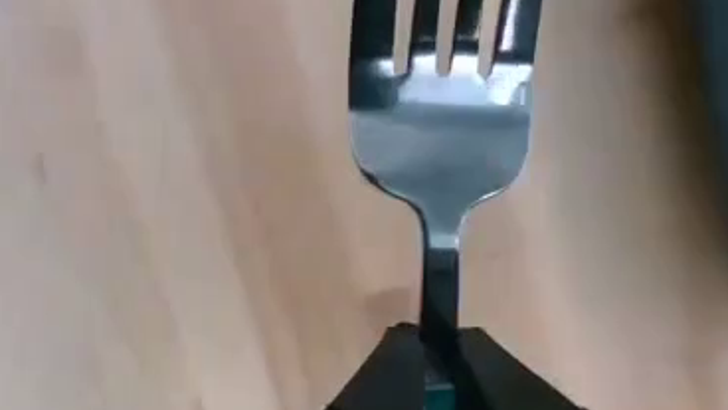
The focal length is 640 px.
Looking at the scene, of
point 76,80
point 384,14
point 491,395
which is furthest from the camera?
point 76,80

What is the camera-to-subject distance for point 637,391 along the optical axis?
0.542 feet

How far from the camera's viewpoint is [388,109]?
0.10 meters

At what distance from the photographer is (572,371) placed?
0.16 m

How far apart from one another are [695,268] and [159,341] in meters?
0.14

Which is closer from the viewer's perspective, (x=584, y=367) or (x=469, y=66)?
(x=469, y=66)

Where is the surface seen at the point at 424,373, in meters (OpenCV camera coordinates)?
(0.008, 0.023, 0.085)

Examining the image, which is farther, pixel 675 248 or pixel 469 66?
pixel 675 248

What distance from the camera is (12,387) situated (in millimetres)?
150

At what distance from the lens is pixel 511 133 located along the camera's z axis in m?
0.10

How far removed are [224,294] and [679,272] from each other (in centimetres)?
11.6

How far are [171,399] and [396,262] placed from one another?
0.06 metres

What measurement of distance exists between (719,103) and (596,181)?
0.106 feet

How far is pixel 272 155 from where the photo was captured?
6.04 inches

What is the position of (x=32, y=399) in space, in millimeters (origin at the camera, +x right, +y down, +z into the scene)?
(-78, 46, 151)

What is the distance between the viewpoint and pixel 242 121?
152mm

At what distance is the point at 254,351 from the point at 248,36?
7.4cm

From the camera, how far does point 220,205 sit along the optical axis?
0.501ft

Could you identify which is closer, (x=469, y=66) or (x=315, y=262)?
(x=469, y=66)

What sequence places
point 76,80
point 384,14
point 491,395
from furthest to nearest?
point 76,80 → point 384,14 → point 491,395

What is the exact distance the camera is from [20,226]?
14.9 centimetres

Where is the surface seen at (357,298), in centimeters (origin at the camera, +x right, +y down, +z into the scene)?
(-0.2, 2.3, 15.7)
